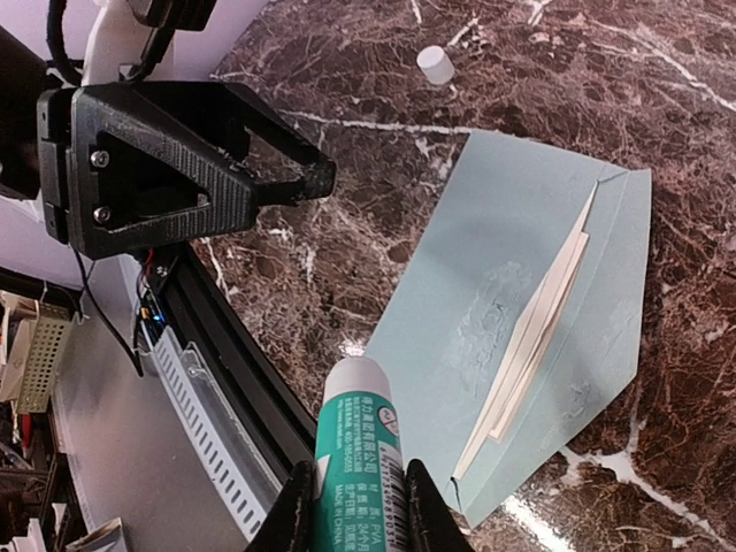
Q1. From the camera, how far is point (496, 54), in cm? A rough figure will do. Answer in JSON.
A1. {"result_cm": 26}

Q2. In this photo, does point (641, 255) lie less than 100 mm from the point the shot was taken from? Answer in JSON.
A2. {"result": false}

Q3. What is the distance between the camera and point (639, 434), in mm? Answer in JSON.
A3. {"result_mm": 152}

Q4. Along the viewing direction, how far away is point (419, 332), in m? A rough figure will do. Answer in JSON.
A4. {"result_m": 0.24}

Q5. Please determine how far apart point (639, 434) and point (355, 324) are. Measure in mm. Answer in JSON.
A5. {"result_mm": 189}

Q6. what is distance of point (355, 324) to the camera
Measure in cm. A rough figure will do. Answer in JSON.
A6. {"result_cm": 27}

